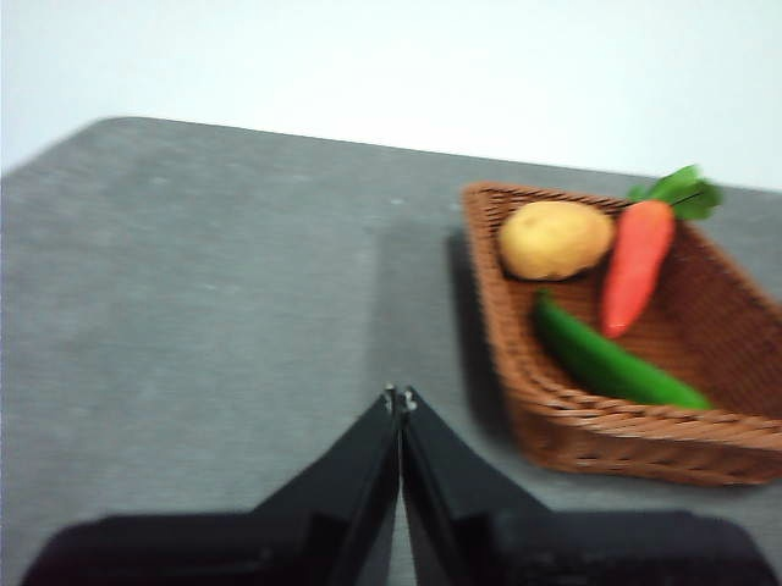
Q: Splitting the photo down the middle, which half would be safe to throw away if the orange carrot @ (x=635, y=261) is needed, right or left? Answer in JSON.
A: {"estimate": "left"}
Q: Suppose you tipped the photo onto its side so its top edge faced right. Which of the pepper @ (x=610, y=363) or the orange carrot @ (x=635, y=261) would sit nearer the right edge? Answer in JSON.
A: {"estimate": "the orange carrot"}
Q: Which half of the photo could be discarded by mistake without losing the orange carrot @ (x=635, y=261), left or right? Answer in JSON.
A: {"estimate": "left"}
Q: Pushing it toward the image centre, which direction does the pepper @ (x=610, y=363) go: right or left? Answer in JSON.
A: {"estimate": "left"}
